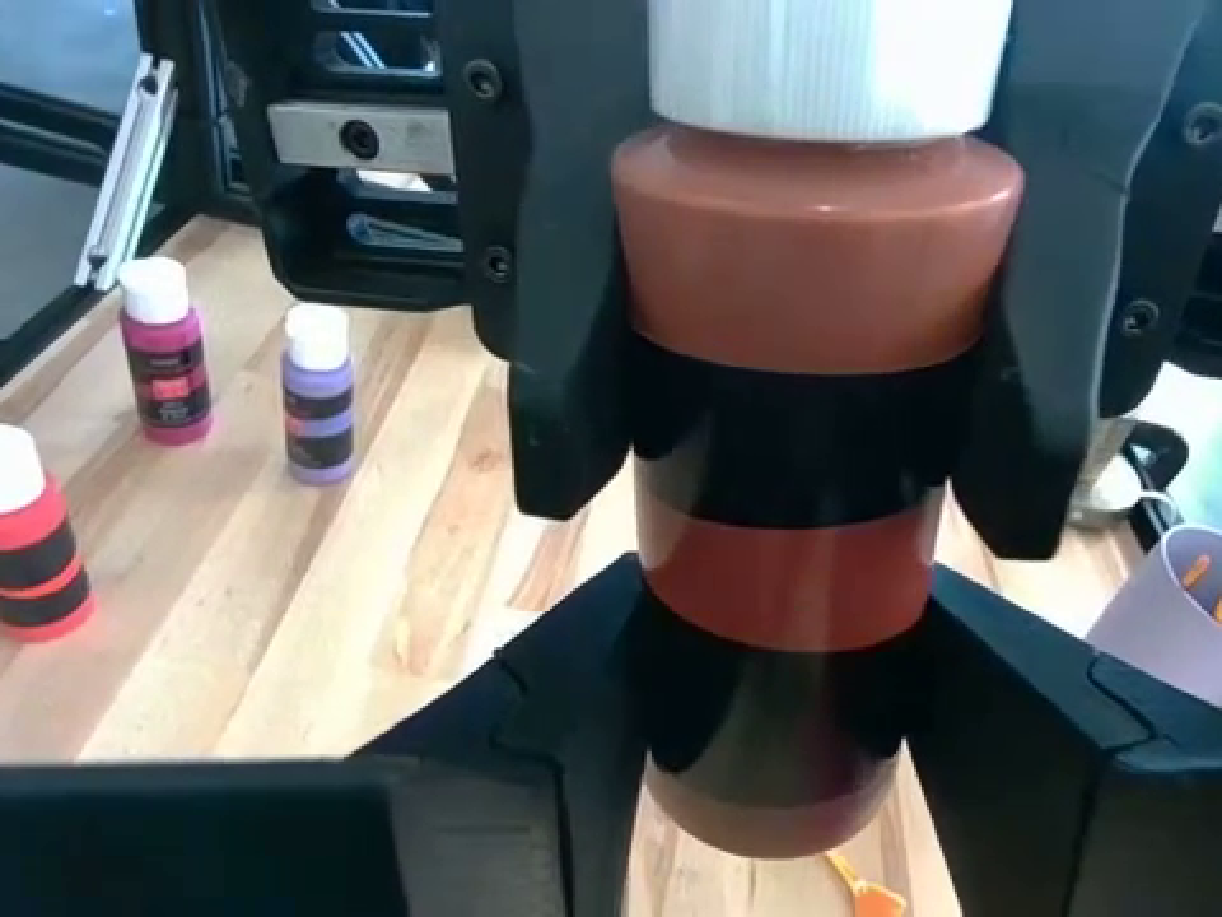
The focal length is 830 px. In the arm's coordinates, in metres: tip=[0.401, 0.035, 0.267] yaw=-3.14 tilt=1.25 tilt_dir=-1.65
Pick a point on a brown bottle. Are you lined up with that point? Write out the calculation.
Brown bottle: pixel (818, 202)
Spot straight below the gripper: (788, 592)
Error right in the picture ≈ -0.016 m, ignoring height (the point only appears right of the landing spot because of the viewpoint)
Error up in the picture ≈ -0.013 m, ignoring height (the point only appears above the landing spot because of the viewpoint)
Picture right, in the arm's axes = (cos(yaw), sin(yaw)) = (cos(-3.14), sin(-3.14)) = (-1.000, -0.002)
Picture up, in the arm's axes = (-sin(yaw), cos(yaw)) = (0.002, -1.000)
Move = error right × picture right + error up × picture up = -0.016 × (-1.000, -0.002) + (-0.013) × (0.002, -1.000) = (0.016, 0.013) m
Goal = tip + move = (0.401, 0.035) + (0.016, 0.013) = (0.417, 0.048) m
Length of the move = √(0.016² + 0.013²) = 0.021 m
Lined up (within 0.02 m)? 0.021 ≥ 0.02, so no
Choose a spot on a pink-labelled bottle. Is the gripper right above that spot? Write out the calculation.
Pink-labelled bottle: pixel (161, 327)
Spot straight below the gripper: (788, 592)
Error right in the picture ≈ -0.242 m
Error up in the picture ≈ 0.270 m
Picture right, in the arm's axes = (cos(yaw), sin(yaw)) = (cos(-3.14), sin(-3.14)) = (-1.000, -0.002)
Picture up, in the arm's axes = (-sin(yaw), cos(yaw)) = (0.002, -1.000)
Move = error right × picture right + error up × picture up = -0.242 × (-1.000, -0.002) + 0.270 × (0.002, -1.000) = (0.243, -0.270) m
Goal = tip + move = (0.401, 0.035) + (0.243, -0.270) = (0.644, -0.235) m
Length of the move = √(0.243² + (-0.270)²) = 0.363 m
Lined up (within 0.02 m)? 0.363 ≥ 0.02, so no
